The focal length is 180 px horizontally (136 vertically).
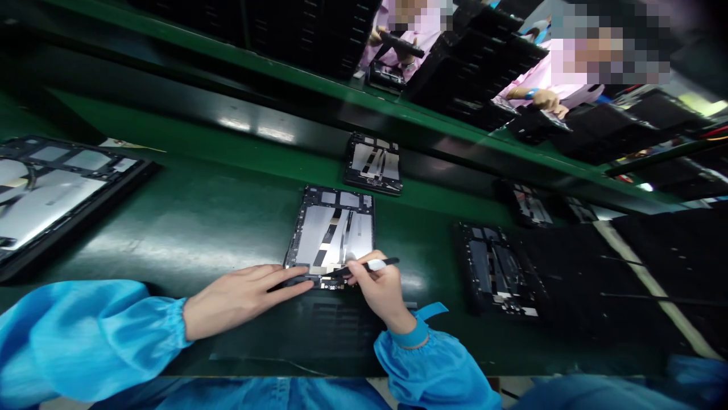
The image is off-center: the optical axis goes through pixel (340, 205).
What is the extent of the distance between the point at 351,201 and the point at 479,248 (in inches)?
13.22

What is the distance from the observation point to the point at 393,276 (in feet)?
0.81

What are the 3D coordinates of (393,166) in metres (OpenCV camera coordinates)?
(0.145, -0.144, 0.498)

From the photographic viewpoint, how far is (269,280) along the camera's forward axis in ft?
0.75

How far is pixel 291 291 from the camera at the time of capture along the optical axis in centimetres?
24.7

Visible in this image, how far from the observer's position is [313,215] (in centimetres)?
34.0

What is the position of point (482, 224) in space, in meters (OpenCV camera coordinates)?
(0.375, 0.063, 0.481)

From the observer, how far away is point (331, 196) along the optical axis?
1.224ft

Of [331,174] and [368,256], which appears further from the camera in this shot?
[331,174]

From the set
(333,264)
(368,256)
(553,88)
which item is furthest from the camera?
(553,88)

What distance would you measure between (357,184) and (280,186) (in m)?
0.17

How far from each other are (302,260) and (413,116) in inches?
33.17

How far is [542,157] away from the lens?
3.309 feet

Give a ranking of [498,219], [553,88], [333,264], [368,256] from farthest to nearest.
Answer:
[553,88] → [498,219] → [333,264] → [368,256]

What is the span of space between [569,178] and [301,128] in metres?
1.55

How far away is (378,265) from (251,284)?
0.545ft

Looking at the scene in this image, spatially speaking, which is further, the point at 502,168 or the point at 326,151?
the point at 502,168

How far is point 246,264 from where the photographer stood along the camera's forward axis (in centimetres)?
28.8

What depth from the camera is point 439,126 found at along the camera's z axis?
0.79 m

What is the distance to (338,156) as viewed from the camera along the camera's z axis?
0.48 metres

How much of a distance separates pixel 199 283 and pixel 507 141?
56.07 inches

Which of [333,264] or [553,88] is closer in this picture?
[333,264]

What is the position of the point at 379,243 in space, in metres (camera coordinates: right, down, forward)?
(0.077, 0.098, 0.365)
